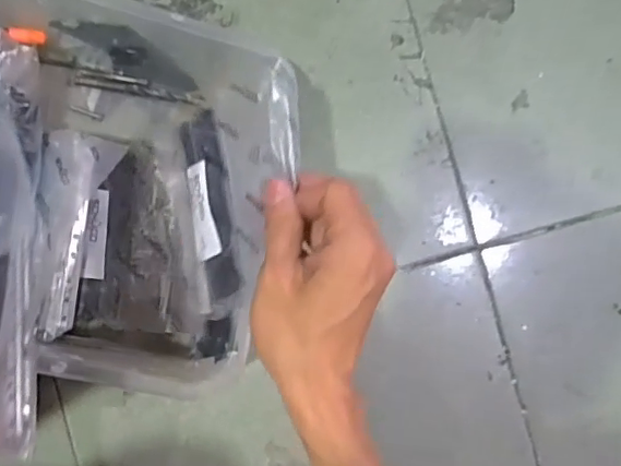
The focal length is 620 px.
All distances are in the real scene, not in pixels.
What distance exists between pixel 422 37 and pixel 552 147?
16.3 centimetres

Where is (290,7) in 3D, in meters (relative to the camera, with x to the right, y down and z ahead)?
(-0.022, -0.198, 0.566)

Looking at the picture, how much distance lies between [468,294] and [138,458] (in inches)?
13.07

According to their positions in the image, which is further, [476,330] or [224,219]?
[476,330]

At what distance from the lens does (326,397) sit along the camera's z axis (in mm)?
333

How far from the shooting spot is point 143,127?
50.3 cm

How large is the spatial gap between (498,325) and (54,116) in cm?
43.8

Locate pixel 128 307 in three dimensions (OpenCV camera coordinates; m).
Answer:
(-0.146, 0.059, 0.473)

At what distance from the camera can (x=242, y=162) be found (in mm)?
405

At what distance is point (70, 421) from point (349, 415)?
241mm

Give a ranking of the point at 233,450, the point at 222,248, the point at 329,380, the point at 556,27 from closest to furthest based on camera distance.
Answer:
the point at 329,380
the point at 222,248
the point at 233,450
the point at 556,27

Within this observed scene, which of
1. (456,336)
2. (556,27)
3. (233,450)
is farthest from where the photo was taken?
(556,27)

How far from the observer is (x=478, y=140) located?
624 millimetres

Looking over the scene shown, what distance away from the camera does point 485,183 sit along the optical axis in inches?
24.37

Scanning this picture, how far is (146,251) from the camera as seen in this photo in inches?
18.72

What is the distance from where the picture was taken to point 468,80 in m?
0.630

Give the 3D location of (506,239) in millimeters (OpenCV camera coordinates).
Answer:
(174, 8, 627)

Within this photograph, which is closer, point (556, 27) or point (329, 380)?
point (329, 380)

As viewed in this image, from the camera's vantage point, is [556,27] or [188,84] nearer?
[188,84]

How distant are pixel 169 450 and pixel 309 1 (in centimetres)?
40.5

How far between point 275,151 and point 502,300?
32.5cm

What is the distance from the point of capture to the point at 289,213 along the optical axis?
1.181 ft

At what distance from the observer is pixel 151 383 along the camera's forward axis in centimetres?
41.7
